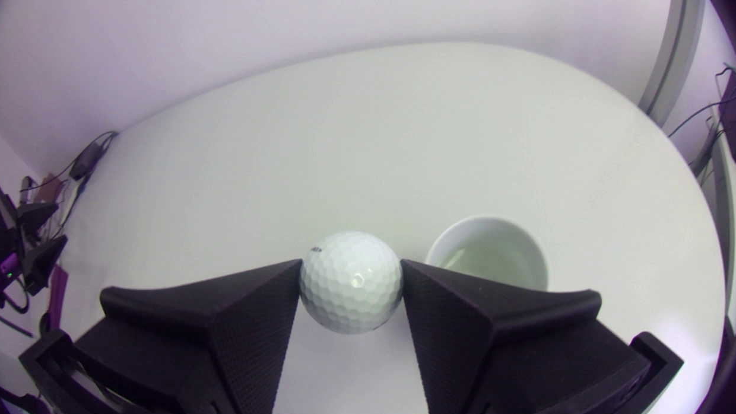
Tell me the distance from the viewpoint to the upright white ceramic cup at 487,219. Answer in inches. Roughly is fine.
6
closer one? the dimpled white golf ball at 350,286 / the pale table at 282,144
dimpled white golf ball
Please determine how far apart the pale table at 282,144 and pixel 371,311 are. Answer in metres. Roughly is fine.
0.33
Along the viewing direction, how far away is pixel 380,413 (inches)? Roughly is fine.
8
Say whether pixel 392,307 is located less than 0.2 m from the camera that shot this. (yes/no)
yes
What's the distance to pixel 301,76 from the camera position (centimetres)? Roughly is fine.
48
